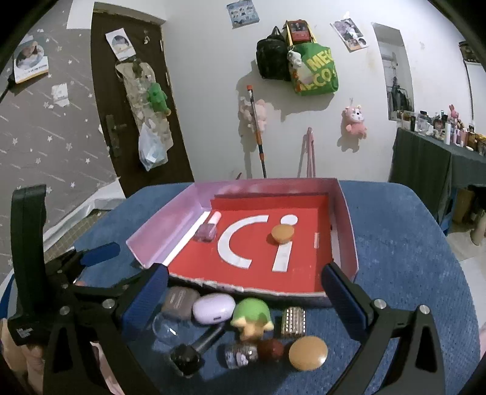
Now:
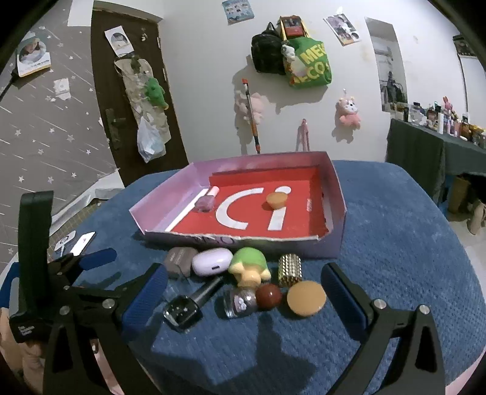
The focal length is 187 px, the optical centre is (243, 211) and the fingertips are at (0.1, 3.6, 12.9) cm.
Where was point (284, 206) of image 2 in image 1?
[290, 241]
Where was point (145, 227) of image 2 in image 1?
[143, 259]
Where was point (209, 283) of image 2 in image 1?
[210, 331]
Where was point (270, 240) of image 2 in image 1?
[275, 294]
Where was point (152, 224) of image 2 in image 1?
[150, 253]
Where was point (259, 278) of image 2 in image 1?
[262, 331]
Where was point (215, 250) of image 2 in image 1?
[217, 296]
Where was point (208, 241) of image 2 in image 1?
[209, 287]
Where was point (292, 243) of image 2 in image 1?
[297, 297]
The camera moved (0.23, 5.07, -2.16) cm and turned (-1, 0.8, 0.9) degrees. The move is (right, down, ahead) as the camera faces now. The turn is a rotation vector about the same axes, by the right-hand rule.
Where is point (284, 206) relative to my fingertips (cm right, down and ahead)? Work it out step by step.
Same point in image 1: (290, 241)
Lens distortion: small
Corrected for the turn = (290, 241) rotated by (1, -0.8, -0.9) degrees = (288, 237)
Parallax in y = 237 - 206 = 31 px
Pixels from centre = 237 - 211 = 26 px
Depth = (focal length * move down - pixels from centre * move ahead) / parallax = (187 * 5.07 - 26 * (-2.16)) / 31 = (948.09 - (-56.16)) / 31 = 1004.25 / 31 = 32.4 cm
Right of the camera = (x - centre x) * depth / focal length = (284 - 243) * 32.4 / 187 = 7.1 cm
Down from the camera = (y - centre y) * depth / focal length = (206 - 211) * 32.4 / 187 = -0.9 cm
Offset = (right, down, depth) - fingertips = (7.1, -0.9, 32.4) - (0.1, 3.6, 12.9) = (7.0, -4.5, 19.5) cm
Would the fingertips close on that exact spot? no
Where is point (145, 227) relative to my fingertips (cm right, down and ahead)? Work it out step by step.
Same point in image 1: (143, 259)
Lens distortion: too large to triangulate
Estimated depth: about 30.7 cm
Right of the camera: about -17.9 cm
Down from the camera: about 3.0 cm
Offset = (right, down, depth) - fingertips = (-17.9, 3.0, 30.7) - (0.1, 3.6, 12.9) = (-18.0, -0.6, 17.8) cm
Would the fingertips close on that exact spot? no
